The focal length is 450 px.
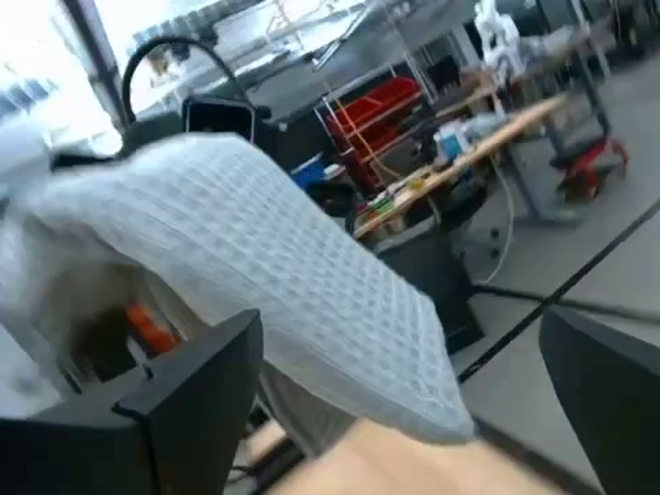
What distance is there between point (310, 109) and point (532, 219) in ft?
8.384

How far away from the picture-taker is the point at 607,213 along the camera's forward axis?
8.809 ft

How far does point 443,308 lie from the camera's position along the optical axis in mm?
2218

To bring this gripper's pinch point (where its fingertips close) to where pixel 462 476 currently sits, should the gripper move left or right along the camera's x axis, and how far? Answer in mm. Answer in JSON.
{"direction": "right", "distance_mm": 144}

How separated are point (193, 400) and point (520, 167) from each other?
10.932ft

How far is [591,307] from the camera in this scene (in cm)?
202.7

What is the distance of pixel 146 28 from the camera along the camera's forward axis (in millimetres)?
3537

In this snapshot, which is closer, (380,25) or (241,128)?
(241,128)

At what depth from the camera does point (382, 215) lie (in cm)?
251.1

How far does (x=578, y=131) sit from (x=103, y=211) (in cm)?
388.8

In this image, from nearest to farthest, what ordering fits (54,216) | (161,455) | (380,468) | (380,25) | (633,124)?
(161,455)
(54,216)
(380,468)
(633,124)
(380,25)

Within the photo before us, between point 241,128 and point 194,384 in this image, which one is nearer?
point 194,384

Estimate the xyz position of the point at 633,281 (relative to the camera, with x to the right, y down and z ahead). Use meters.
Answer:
(1.451, 0.161, 2.021)

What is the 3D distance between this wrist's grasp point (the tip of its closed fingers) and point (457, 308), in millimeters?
2200

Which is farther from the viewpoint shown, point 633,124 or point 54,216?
point 633,124

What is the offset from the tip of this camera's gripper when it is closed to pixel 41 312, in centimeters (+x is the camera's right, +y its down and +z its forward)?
(-12.6, 0.6, 6.5)

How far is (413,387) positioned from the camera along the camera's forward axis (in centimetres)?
12.6

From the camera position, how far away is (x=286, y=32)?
4435 millimetres

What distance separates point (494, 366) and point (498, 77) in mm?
2290

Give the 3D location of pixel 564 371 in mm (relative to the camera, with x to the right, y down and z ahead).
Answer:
(50, 27, 92)

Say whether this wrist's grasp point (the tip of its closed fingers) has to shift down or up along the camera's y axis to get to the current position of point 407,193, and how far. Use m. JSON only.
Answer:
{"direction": "up", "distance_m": 0.341}

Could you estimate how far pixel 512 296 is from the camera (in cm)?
250.6

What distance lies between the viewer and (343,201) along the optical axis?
0.308 meters

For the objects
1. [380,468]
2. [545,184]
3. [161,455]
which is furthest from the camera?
[545,184]

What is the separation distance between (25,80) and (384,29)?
3.352 metres

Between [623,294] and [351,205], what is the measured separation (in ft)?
7.106

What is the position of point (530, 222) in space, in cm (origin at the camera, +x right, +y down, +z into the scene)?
(150.1, -19.0, 323.3)
